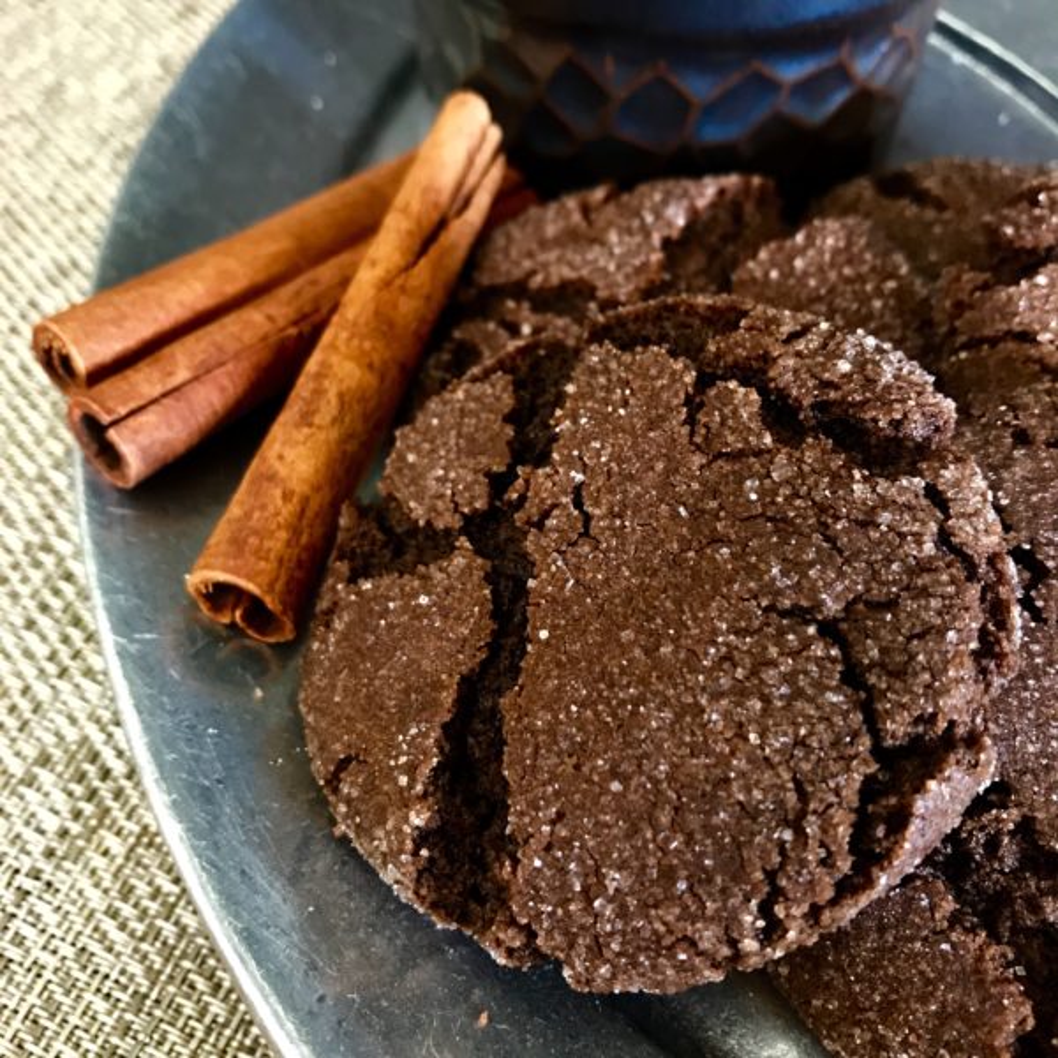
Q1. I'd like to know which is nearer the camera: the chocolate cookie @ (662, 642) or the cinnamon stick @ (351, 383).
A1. It's the chocolate cookie.

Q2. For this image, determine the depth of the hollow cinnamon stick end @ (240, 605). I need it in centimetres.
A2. Somewhere near 21.9 centimeters.

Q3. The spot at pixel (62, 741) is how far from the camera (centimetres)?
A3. The camera is 23.3 centimeters from the spot at pixel (62, 741).

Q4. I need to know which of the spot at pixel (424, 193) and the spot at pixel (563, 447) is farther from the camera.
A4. That's the spot at pixel (424, 193).

